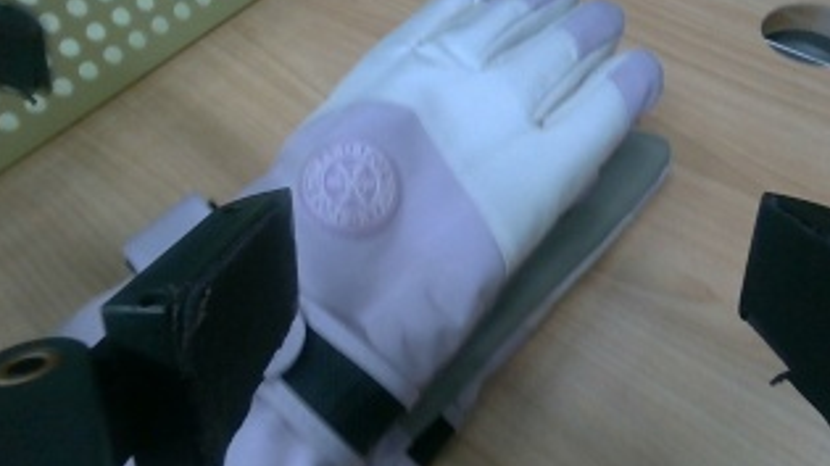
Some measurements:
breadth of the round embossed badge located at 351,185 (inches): 1.1
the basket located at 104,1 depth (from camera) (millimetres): 288
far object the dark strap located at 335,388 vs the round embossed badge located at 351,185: round embossed badge
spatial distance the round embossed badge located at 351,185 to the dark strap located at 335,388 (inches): 2.3
